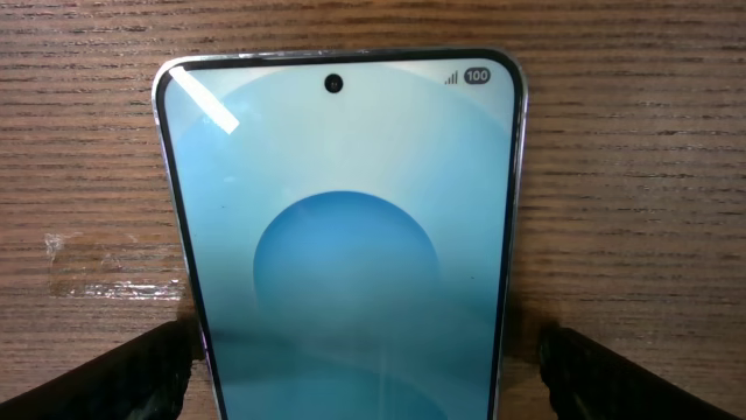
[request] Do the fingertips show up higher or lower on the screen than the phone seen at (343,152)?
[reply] lower
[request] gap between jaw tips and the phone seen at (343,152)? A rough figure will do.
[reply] 5 centimetres
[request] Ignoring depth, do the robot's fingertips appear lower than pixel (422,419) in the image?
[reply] no
